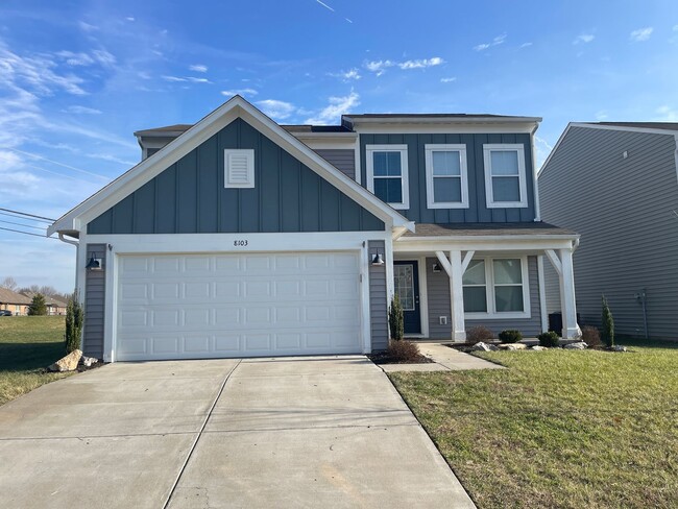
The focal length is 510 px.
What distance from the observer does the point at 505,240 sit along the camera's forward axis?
1262 centimetres

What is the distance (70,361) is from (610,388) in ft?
28.6

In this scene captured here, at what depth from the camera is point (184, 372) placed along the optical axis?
8.58 m

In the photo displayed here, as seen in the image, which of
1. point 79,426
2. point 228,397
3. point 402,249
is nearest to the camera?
point 79,426

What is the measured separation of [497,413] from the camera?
5.87 meters

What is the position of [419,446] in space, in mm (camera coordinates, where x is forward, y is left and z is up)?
(5023, -797, -1898)

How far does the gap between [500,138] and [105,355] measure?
447 inches

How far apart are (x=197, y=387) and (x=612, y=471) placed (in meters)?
5.39

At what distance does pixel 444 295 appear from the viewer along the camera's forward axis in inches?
553

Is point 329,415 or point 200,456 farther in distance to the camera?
point 329,415

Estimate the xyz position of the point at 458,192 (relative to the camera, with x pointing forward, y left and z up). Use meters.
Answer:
(14.08, -3.30, 1.72)

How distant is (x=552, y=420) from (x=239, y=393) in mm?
4004

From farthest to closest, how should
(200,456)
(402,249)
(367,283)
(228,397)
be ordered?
(402,249) > (367,283) > (228,397) > (200,456)

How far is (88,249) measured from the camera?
10086 mm

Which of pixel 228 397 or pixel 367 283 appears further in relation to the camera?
pixel 367 283

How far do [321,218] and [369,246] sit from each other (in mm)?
1153

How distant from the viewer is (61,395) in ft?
23.3

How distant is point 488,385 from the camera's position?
7102 mm

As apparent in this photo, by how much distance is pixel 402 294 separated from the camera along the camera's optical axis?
46.2 ft

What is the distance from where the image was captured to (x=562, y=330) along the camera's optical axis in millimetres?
13109

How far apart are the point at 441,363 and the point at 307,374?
95.6 inches

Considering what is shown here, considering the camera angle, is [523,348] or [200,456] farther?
[523,348]

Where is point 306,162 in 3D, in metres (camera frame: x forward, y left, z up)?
(10.54, 0.68, 1.91)
